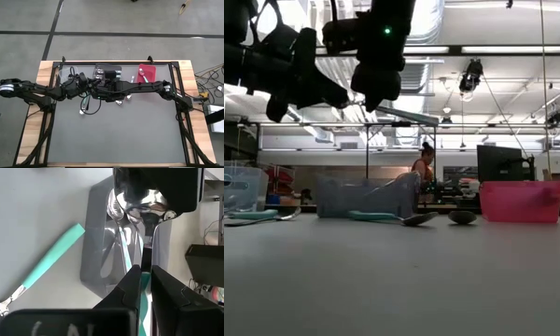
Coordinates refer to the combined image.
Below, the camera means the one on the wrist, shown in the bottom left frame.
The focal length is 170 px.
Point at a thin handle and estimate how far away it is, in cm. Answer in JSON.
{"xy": [146, 268], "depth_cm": 10.5}
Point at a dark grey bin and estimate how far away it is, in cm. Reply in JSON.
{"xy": [97, 230], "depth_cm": 24.8}
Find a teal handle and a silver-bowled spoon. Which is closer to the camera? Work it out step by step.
Teal handle: pixel (52, 259), depth ≈ 22.8 cm
Silver-bowled spoon: pixel (138, 204), depth ≈ 10.1 cm
Comparison: 10.1 < 22.8
Closer to the camera: silver-bowled spoon
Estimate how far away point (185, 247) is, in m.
2.411
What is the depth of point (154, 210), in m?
0.101
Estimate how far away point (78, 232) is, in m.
0.253
